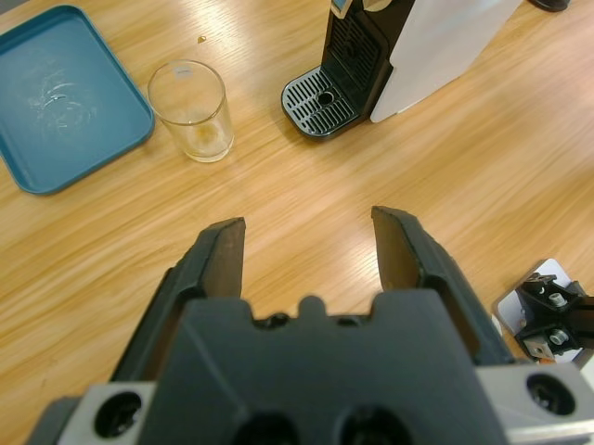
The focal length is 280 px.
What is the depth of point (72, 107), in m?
0.331
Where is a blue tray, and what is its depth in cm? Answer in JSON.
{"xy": [72, 110], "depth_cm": 33.0}
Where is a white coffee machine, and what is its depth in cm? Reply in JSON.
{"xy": [393, 51], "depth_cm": 24.2}
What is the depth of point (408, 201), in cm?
35.0
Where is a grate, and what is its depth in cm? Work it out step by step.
Location: (354, 48)
Edge pixels: (332, 21), (372, 71)
Span in the image = sqrt((372 - 332)^2 + (71 - 21)^2) = 64 px
Real span ≈ 6.7 cm
Distance = focal length * real span / span in the image = 280 * 6.7 / 64 = 29.3 cm
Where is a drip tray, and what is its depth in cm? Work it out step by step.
Location: (314, 104)
Edge pixels: (295, 79), (337, 132)
Span in the image = sqrt((337 - 295)^2 + (132 - 79)^2) = 68 px
Real span ≈ 8.5 cm
Distance = focal length * real span / span in the image = 280 * 8.5 / 68 = 35.0 cm
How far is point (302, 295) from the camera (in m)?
0.316
